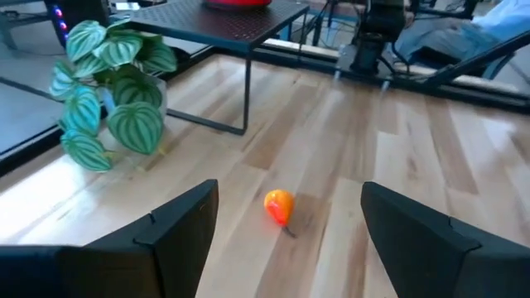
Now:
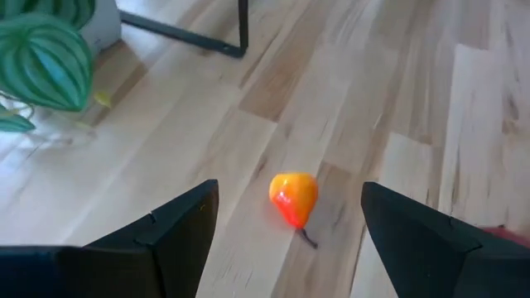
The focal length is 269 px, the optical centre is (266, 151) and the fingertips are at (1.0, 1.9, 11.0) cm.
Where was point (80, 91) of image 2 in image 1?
[153, 142]
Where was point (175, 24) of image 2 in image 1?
[199, 115]
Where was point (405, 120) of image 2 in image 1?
[348, 171]
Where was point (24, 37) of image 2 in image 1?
[133, 112]
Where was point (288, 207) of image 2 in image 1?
[277, 210]
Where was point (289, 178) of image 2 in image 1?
[277, 193]
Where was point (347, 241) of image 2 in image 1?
[314, 235]
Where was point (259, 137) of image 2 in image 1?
[256, 178]
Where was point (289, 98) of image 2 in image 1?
[274, 158]
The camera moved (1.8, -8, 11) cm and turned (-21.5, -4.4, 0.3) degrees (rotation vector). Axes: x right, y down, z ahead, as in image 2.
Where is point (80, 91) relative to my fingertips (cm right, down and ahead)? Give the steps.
In image 1: (153, 142)
Lens distortion: small
With the camera's turn undone = (153, 142) rotated by (21.5, 4.4, -0.3) degrees = (168, 37)
Parallax in x = 168 - 80 = 88 px
Pixels from centre = 168 - 266 = -98 px
Depth = (focal length · move right - pixels from centre · move ahead) / parallax = (269 · 1.8 - (-98) · 11) / 88 = (484.2 - (-1078)) / 88 = 1562.2 / 88 = 17.8 cm
Right of the camera ≈ -12.5 cm
Down from the camera ≈ -4.0 cm
Offset = (right, down, depth) - fingertips = (-12.5, -4.0, 17.8) - (1.0, 1.9, 11.0) = (-13.5, -5.9, 6.8) cm
Between the fingers? no
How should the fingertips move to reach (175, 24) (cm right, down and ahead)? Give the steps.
In image 1: (199, 115)
Lens distortion: small
With the camera's turn undone = (199, 115) rotated by (21.5, 4.4, -0.3) degrees = (213, 3)
Parallax in x = 213 - 175 = 38 px
Pixels from centre = 213 - 266 = -53 px
Depth = (focal length · move right - pixels from centre · move ahead) / parallax = (269 · 1.8 - (-53) · 11) / 38 = (484.2 - (-583)) / 38 = 1067.2 / 38 = 28.1 cm
Right of the camera ≈ -9.7 cm
Down from the camera ≈ -13.4 cm
Offset = (right, down, depth) - fingertips = (-9.7, -13.4, 28.1) - (1.0, 1.9, 11.0) = (-10.7, -15.3, 17.1) cm
Between the fingers? no
